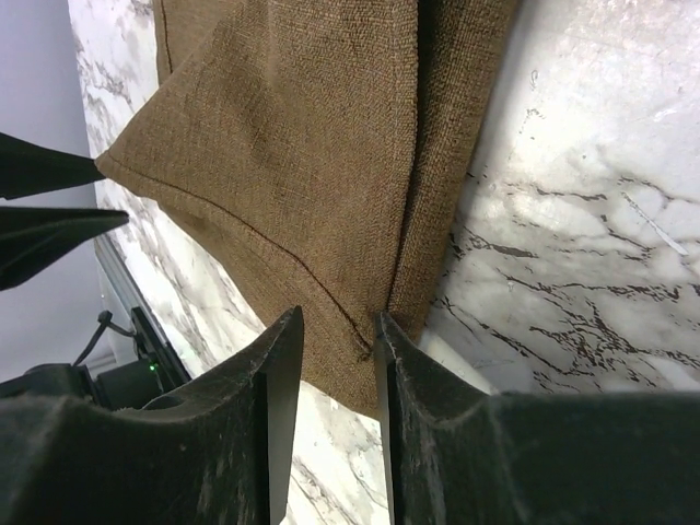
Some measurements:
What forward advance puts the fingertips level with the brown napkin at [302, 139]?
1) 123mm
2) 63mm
2
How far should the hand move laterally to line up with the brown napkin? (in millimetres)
14mm left.
